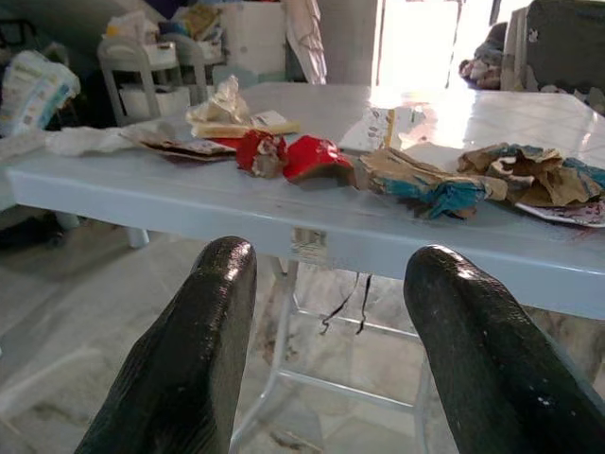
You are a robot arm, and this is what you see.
camera depth of pixel x=318, y=146 (mm) = 391
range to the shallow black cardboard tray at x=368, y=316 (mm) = No shallow black cardboard tray in view.
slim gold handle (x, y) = No slim gold handle in this image.
estimated depth of pixel x=356, y=435 (mm) = 899
the red wrapper at x=306, y=159 depth (from camera) (mm) = 378
